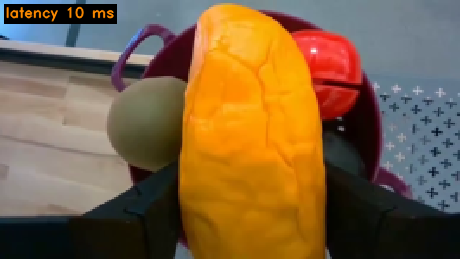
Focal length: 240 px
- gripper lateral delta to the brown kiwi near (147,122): Left by 0.049 metres.
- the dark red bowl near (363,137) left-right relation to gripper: Right.
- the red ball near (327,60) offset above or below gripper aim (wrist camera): Up by 0.046 metres.
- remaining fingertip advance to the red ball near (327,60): 0.025 metres.
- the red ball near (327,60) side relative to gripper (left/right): Right.
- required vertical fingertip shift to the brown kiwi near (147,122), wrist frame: Up by 0.019 metres.
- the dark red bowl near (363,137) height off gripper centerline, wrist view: Up by 0.004 metres.
